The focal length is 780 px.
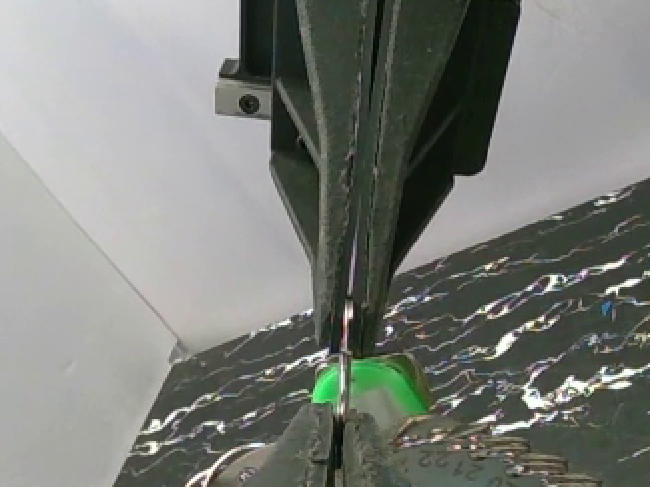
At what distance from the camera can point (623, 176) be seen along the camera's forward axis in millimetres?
782

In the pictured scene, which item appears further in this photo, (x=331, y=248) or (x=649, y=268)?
(x=649, y=268)

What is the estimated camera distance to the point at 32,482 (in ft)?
2.558

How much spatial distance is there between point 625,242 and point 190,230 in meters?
0.496

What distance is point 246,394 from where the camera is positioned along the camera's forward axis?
850 millimetres

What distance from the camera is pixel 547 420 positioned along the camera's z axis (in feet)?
1.868

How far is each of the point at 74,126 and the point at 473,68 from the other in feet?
2.494

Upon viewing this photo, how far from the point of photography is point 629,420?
527 mm

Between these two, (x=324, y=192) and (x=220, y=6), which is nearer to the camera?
(x=324, y=192)

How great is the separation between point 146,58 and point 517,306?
1.473ft

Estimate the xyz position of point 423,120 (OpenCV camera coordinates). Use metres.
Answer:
(0.024, -0.029, 0.191)

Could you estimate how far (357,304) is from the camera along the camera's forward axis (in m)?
0.169

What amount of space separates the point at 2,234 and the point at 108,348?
0.591ft

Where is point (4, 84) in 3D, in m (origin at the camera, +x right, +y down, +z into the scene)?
(-0.347, -0.170, 0.880)

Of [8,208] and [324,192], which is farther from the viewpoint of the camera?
[8,208]

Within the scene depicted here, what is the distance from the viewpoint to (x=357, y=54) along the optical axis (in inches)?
6.80

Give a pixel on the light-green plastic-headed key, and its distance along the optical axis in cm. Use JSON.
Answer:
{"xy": [365, 384], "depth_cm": 15.8}

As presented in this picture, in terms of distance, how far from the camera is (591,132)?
2.538ft
